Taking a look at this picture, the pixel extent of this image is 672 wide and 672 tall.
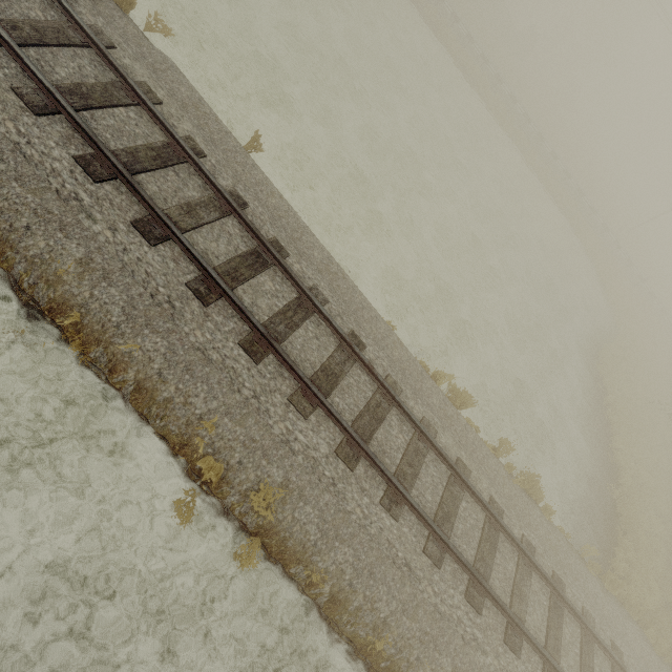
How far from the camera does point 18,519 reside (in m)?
4.73

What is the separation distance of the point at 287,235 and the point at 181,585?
714cm

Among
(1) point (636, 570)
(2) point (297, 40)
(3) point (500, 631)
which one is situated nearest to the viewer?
(3) point (500, 631)

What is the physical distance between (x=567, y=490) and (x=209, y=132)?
53.5ft

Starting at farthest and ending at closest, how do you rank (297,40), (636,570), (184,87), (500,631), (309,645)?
(297,40) → (636,570) → (184,87) → (500,631) → (309,645)

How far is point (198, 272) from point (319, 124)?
9861mm

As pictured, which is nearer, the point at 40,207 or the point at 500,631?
the point at 40,207

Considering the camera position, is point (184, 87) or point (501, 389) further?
point (501, 389)

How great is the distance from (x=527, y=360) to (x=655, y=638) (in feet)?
31.8

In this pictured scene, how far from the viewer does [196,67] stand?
10.3 meters

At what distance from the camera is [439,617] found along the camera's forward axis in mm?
6707

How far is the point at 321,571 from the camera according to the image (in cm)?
585

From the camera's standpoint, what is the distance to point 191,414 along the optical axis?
18.4 feet

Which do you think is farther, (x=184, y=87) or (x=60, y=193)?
(x=184, y=87)

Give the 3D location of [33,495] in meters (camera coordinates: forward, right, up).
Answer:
(4.91, -4.42, -2.32)

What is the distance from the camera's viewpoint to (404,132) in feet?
55.7

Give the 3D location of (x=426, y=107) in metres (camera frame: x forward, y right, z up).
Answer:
(19.91, 5.38, 13.53)

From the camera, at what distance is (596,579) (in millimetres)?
10438

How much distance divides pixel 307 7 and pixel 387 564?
22.4m

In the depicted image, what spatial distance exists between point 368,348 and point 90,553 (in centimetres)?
619

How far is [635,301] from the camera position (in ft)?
94.2

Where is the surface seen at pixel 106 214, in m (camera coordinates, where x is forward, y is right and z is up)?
(5.80, -3.96, 2.10)

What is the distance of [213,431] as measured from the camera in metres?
5.67
